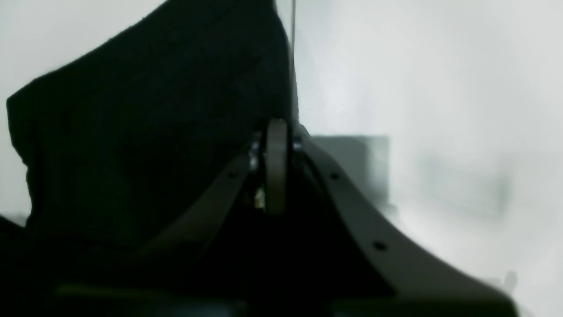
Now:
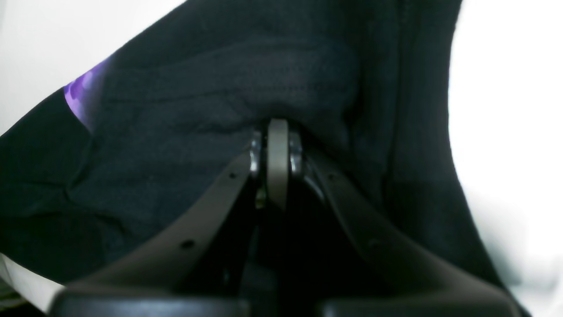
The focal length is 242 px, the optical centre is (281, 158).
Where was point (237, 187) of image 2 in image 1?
on the gripper
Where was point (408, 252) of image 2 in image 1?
on the gripper
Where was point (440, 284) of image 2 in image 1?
on the gripper
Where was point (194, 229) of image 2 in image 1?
on the gripper
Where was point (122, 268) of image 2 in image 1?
on the gripper
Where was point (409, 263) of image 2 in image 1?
on the gripper
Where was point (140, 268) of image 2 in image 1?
on the gripper
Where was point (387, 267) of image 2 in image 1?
on the gripper
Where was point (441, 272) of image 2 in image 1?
on the gripper
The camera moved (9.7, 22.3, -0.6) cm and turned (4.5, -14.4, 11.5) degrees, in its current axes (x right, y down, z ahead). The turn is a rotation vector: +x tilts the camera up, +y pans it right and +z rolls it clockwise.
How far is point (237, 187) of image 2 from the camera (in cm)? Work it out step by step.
Same point in image 1: it moves with the camera, so can't triangulate
Estimated depth ≈ 7.9 cm
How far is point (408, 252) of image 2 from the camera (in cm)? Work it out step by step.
Same point in image 1: it moves with the camera, so can't triangulate
Estimated depth ≈ 5.6 cm
